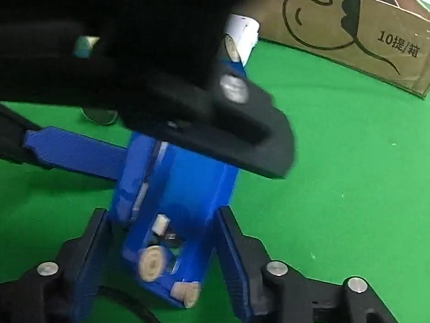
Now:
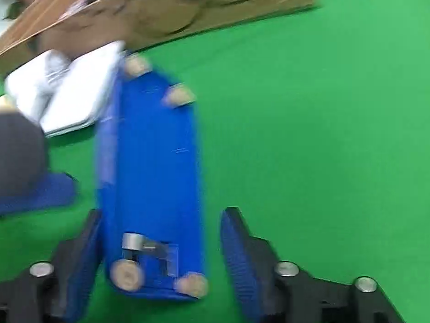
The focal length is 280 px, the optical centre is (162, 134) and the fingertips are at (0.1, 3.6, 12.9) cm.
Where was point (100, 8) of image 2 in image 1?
out of view
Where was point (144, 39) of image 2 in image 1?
[282, 34]
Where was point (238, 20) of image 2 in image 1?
[367, 71]
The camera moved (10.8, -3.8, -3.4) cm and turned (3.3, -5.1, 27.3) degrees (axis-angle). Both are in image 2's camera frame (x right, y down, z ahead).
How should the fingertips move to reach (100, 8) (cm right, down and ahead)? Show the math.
Match in image 1: out of view, so can't triangulate
Depth ≈ 26.8 cm
Right of the camera ≈ -6.4 cm
Down from the camera ≈ -13.1 cm
Offset = (right, down, depth) - fingertips = (-6.4, -13.1, 26.8) - (0.1, 3.6, 12.9) = (-6.5, -16.7, 13.9) cm
Between the fingers? no
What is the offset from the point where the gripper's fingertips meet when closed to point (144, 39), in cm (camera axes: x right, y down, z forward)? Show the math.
Match in image 1: (282, 34)
Lens distortion: too large to triangulate
Depth ≈ 29.0 cm
Right of the camera ≈ -1.9 cm
Down from the camera ≈ -10.2 cm
Offset = (right, down, depth) - fingertips = (-1.9, -10.2, 29.0) - (0.1, 3.6, 12.9) = (-2.0, -13.8, 16.1) cm
Between the fingers? no
